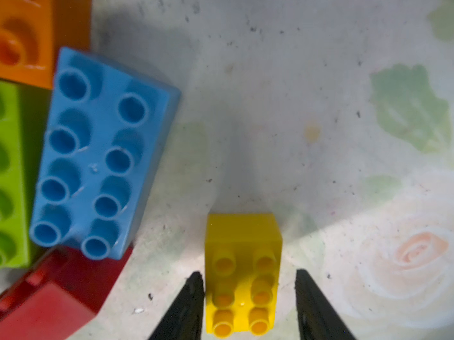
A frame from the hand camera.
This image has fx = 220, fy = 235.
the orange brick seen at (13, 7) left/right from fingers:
0.061 meters to the left
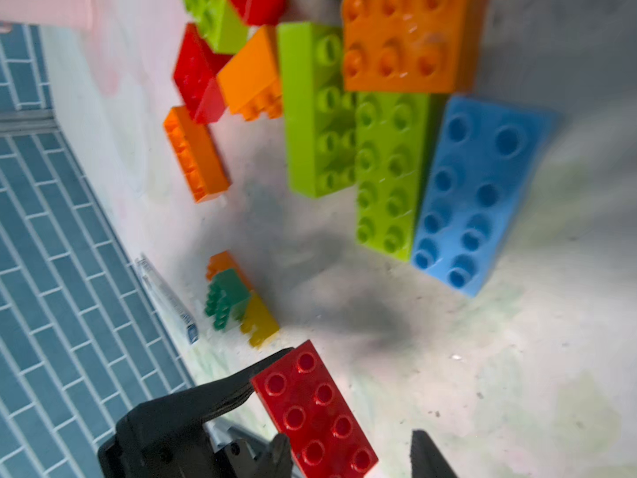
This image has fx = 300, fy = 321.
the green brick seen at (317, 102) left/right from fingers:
0.013 meters to the left
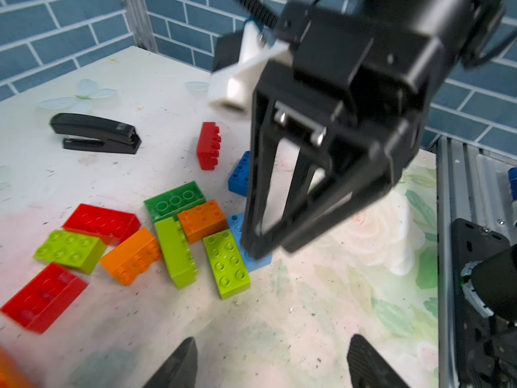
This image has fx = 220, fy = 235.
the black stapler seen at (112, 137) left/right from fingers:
0.223 meters to the left
